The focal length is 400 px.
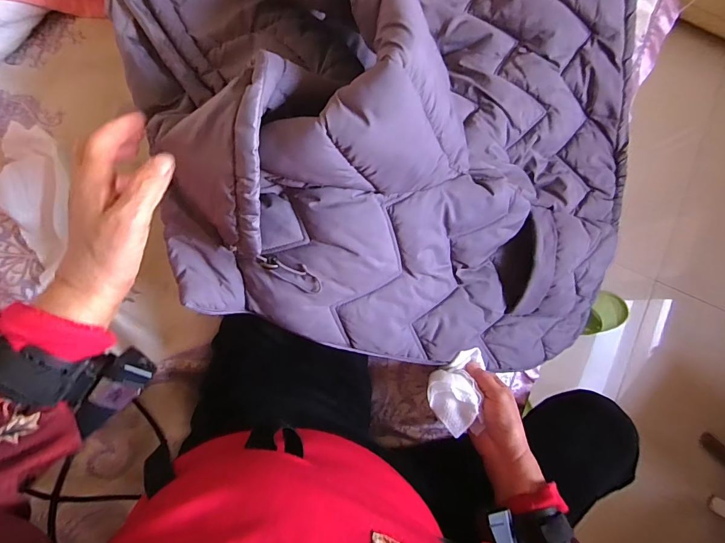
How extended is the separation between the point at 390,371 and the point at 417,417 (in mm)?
68

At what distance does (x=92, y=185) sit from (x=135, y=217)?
3.9 cm

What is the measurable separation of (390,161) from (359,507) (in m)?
0.27

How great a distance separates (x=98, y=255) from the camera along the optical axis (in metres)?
0.27

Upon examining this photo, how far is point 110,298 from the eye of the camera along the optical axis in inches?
11.29

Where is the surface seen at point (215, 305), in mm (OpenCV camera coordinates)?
(-133, 31, 360)

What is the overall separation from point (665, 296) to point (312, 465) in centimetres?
121.5

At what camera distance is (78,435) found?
29.4 cm

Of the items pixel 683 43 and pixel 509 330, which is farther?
pixel 683 43

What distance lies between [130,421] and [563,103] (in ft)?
2.26

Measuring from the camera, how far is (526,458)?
1.458 ft

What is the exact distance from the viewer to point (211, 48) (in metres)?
0.41

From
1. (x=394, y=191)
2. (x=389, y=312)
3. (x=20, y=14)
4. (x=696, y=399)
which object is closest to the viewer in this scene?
(x=394, y=191)

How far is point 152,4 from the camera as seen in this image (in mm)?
399

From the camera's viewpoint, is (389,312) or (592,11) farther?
(592,11)

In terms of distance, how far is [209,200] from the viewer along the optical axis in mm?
330

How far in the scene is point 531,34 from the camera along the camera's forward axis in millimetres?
521

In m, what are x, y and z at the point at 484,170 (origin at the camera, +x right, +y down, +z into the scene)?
(0.134, -0.111, 0.439)

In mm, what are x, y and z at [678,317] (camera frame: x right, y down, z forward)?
(898, 129, 1135)

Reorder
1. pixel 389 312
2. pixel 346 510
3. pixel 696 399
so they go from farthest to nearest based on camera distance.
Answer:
pixel 696 399 > pixel 389 312 > pixel 346 510

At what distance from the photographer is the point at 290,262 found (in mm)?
364

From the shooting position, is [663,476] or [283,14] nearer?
[283,14]

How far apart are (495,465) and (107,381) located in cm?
39.6
